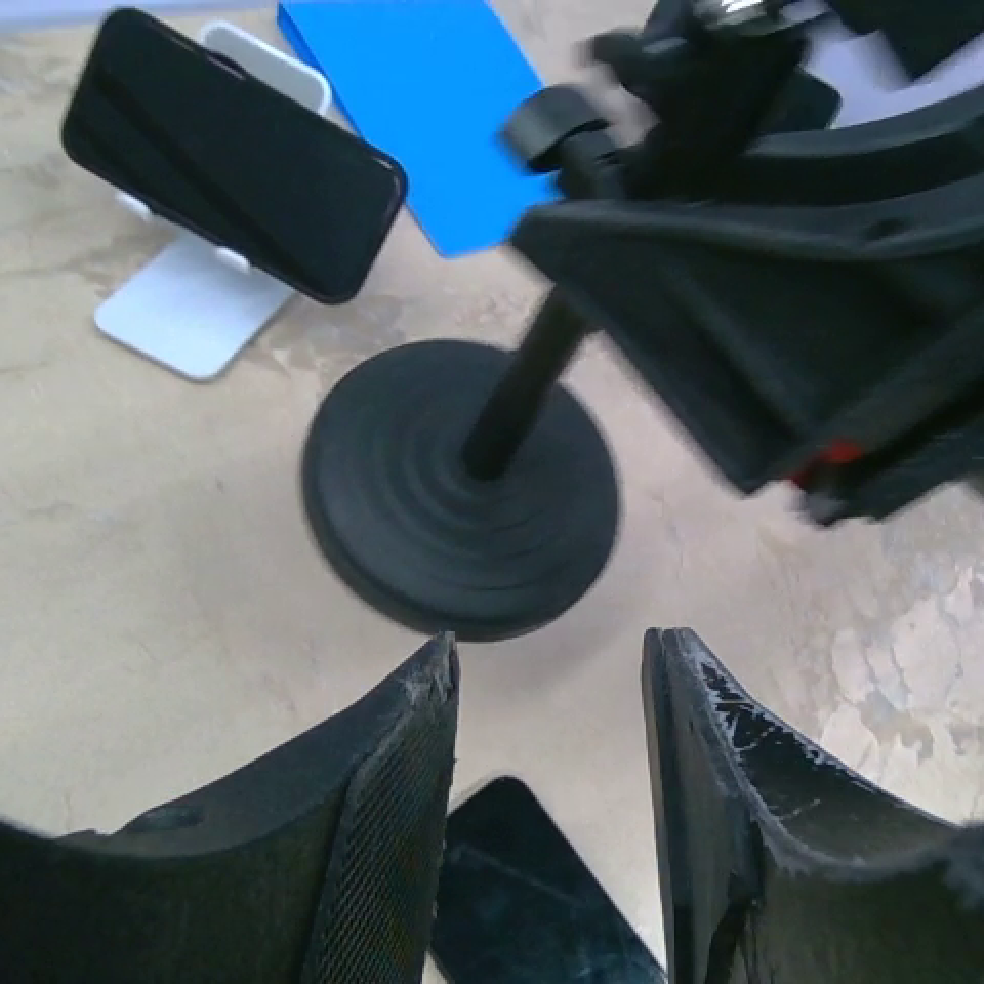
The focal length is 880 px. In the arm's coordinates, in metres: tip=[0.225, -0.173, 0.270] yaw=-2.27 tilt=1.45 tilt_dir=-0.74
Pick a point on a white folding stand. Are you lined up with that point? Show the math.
White folding stand: at (195, 302)
Where the gripper would land, going straight down: (385, 915)
Error right in the image ≈ -0.141 m
Error up in the image ≈ 0.281 m
Image right, in the arm's axes = (cos(yaw), sin(yaw)) = (cos(-2.27), sin(-2.27)) = (-0.644, -0.765)
Image up, in the arm's axes = (-sin(yaw), cos(yaw)) = (0.765, -0.644)
Move = error right × image right + error up × image up = -0.141 × (-0.644, -0.765) + 0.281 × (0.765, -0.644) = (0.306, -0.073) m
New position = tip + move = (0.225, -0.173) + (0.306, -0.073) = (0.531, -0.246) m
Length of the move = √(0.306² + (-0.073)²) = 0.315 m
Lined up (within 0.02 m)? 0.315 ≥ 0.02, so no
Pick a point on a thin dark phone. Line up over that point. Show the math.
Thin dark phone: at (534, 927)
Where the gripper would land, going straight down: (385, 915)
Error right in the image ≈ 0.059 m
Error up in the image ≈ -0.003 m
Image right, in the arm's axes = (cos(yaw), sin(yaw)) = (cos(-2.27), sin(-2.27)) = (-0.644, -0.765)
Image up, in the arm's axes = (-sin(yaw), cos(yaw)) = (0.765, -0.644)
Move = error right × image right + error up × image up = 0.059 × (-0.644, -0.765) + (-0.003) × (0.765, -0.644) = (-0.040, -0.043) m
New position = tip + move = (0.225, -0.173) + (-0.040, -0.043) = (0.185, -0.216) m
Length of the move = √((-0.040)² + (-0.043)²) = 0.059 m
Lined up before moving (within 0.02 m)? 0.059 ≥ 0.02, so no
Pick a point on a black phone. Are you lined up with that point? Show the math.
Black phone: at (183, 132)
Where the gripper would land, going straight down: (385, 915)
Error right in the image ≈ -0.147 m
Error up in the image ≈ 0.299 m
Image right, in the arm's axes = (cos(yaw), sin(yaw)) = (cos(-2.27), sin(-2.27)) = (-0.644, -0.765)
Image up, in the arm's axes = (-sin(yaw), cos(yaw)) = (0.765, -0.644)
Move = error right × image right + error up × image up = -0.147 × (-0.644, -0.765) + 0.299 × (0.765, -0.644) = (0.323, -0.080) m
New position = tip + move = (0.225, -0.173) + (0.323, -0.080) = (0.548, -0.253) m
Length of the move = √(0.323² + (-0.080)²) = 0.333 m
Lined up (within 0.02 m)? 0.333 ≥ 0.02, so no
